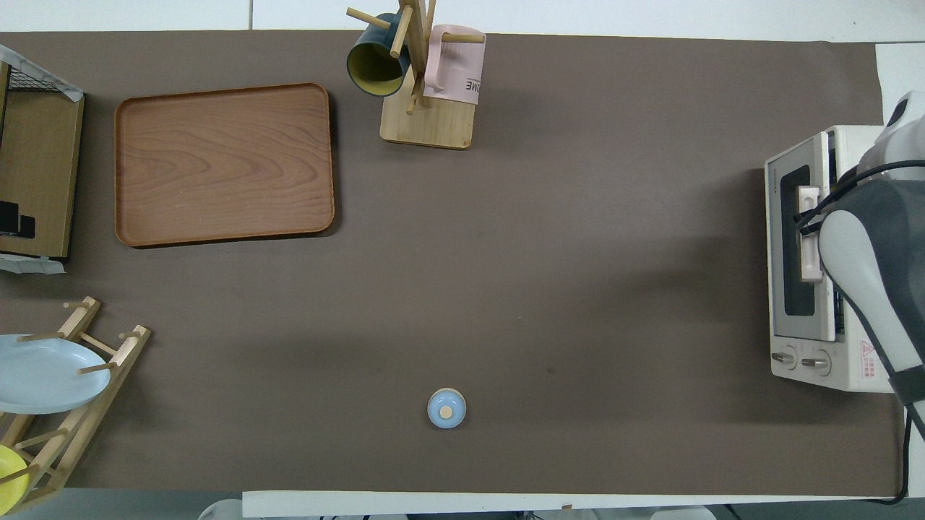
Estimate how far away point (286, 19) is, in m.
0.887
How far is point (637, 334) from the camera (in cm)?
84.3
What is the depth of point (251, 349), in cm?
83.6
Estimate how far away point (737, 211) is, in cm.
85.8
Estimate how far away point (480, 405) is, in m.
0.835
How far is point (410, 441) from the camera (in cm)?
82.3
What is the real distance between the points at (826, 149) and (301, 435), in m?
0.901
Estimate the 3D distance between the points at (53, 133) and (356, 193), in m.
0.530
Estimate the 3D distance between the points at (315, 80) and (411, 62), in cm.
26.4
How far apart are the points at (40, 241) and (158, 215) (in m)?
0.198
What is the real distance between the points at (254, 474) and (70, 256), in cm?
48.8
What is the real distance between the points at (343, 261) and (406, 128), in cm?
25.6
